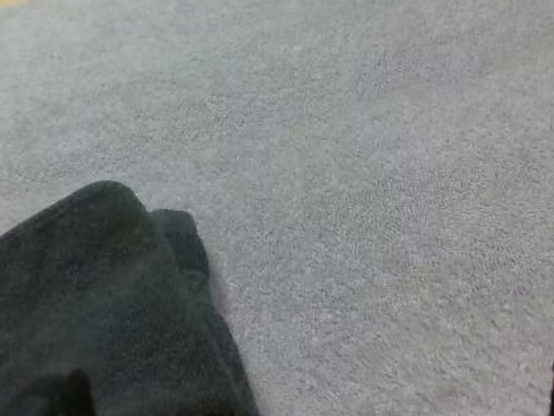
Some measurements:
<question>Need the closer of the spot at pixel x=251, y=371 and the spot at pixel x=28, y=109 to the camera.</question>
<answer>The spot at pixel x=251, y=371 is nearer.</answer>
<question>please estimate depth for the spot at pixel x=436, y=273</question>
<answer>40.1 centimeters.</answer>
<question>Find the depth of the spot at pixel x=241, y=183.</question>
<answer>The spot at pixel x=241, y=183 sits about 46.1 centimeters away.</answer>
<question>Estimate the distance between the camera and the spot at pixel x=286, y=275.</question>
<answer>It's about 41.0 centimeters away.</answer>
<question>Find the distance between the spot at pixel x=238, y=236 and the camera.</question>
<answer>The camera is 43.2 centimeters from the spot at pixel x=238, y=236.</answer>
